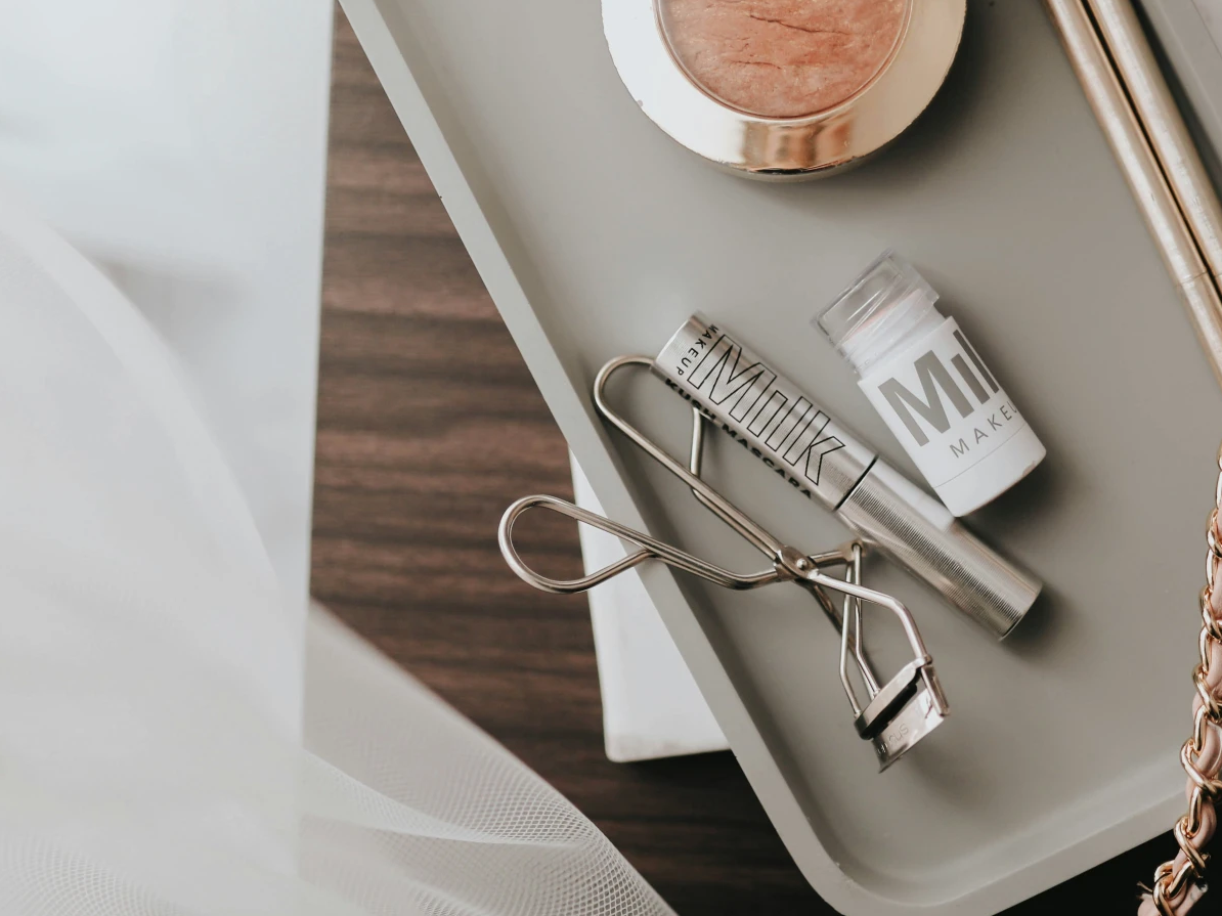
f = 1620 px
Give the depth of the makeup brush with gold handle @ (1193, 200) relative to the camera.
29.8cm, roughly.
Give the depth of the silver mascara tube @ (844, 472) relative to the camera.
30.5cm, roughly.
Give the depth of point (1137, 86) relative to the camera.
29.7cm, roughly.
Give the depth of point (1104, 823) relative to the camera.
30.6cm, roughly.
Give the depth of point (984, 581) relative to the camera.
30.3cm, roughly.
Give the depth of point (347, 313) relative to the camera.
37.4cm, roughly.
